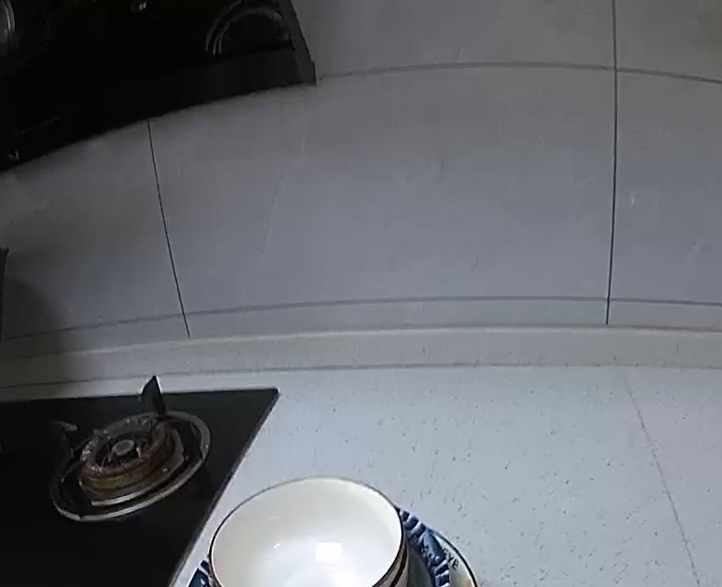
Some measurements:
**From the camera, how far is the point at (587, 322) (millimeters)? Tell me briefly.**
The point at (587, 322) sits about 686 mm away.

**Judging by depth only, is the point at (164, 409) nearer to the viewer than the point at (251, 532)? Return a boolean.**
False

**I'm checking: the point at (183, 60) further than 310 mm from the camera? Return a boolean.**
True

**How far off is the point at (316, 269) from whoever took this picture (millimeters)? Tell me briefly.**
Estimated at 737 mm.

